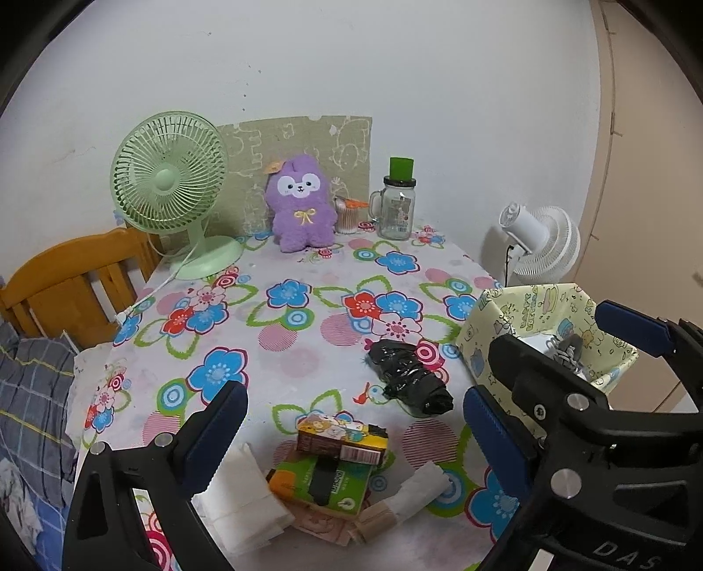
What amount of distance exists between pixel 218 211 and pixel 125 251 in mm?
279

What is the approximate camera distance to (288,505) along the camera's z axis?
0.176 meters

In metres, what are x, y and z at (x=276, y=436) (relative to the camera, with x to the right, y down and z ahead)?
(-0.078, 0.130, 0.241)

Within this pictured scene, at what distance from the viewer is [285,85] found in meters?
0.441

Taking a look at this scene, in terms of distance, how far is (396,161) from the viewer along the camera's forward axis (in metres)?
0.507

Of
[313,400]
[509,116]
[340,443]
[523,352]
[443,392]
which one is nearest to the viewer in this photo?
[523,352]

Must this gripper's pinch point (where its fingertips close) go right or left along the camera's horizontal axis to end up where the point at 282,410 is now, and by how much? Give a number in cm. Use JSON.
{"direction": "left", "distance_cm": 7.6}

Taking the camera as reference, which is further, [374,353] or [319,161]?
[319,161]

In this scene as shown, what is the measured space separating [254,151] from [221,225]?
20.2 centimetres

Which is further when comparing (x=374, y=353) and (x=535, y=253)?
(x=535, y=253)

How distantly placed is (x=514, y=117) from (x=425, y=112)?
342 mm

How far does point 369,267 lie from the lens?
0.503m

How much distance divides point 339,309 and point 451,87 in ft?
2.200

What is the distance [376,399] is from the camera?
28.2cm

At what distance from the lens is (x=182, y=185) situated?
332 mm

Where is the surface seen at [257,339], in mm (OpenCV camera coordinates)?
(-131, 44, 347)

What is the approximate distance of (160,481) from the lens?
0.047m

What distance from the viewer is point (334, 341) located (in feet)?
1.147

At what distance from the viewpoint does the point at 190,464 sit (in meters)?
0.061

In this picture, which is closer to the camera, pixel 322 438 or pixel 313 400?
pixel 322 438

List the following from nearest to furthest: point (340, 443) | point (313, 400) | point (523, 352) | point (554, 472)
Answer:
point (554, 472)
point (523, 352)
point (340, 443)
point (313, 400)

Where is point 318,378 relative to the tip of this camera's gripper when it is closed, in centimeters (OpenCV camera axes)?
(-4.1, 4.8, 17.2)

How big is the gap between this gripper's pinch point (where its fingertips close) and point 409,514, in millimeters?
148

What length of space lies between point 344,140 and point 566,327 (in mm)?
608

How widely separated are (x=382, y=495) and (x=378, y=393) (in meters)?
0.116

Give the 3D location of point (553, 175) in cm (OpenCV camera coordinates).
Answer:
(78.2, -52.0, 75.4)

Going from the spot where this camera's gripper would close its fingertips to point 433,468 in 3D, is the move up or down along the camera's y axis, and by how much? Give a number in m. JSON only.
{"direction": "down", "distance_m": 0.104}
